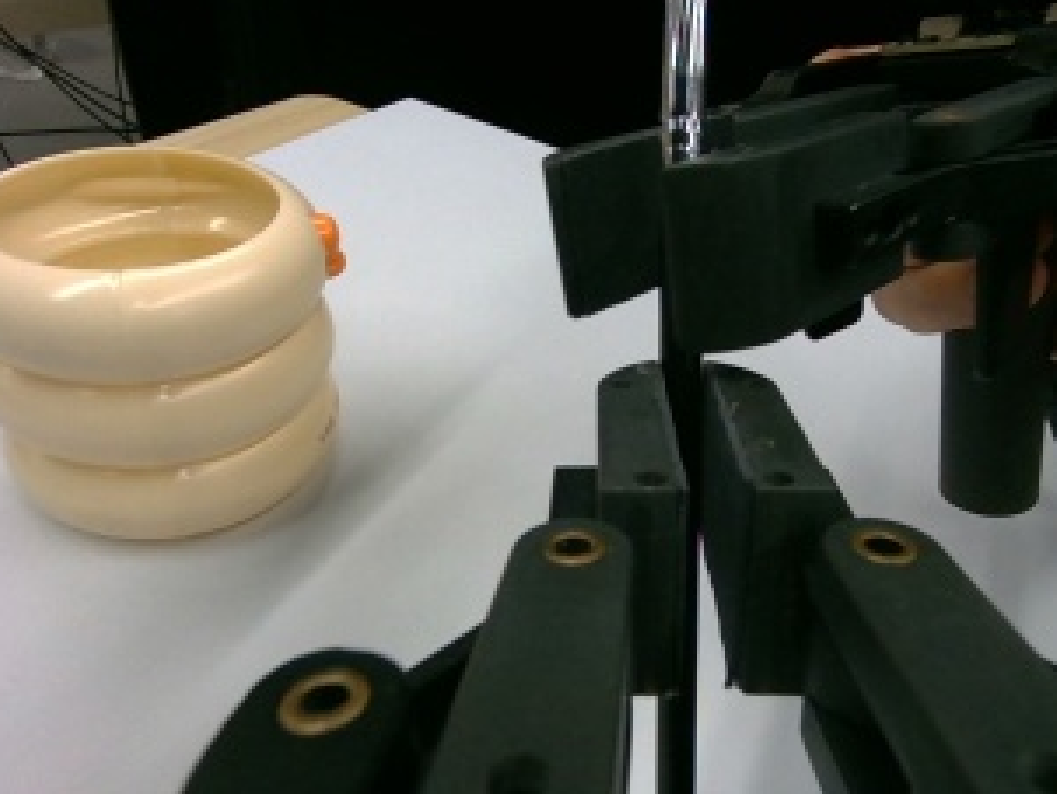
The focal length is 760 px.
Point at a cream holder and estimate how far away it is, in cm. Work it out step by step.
Location: (162, 246)
Opposite edges: (133, 148), (133, 536)
Apparent size = 536 - 148 = 388 px
Actual size ≈ 12.5 cm
Depth = focal length × actual size / apparent size = 760 × 12.5 / 388 = 24.5 cm
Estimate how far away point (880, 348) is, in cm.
41.1
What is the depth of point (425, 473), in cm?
29.3
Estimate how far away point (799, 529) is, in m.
0.07
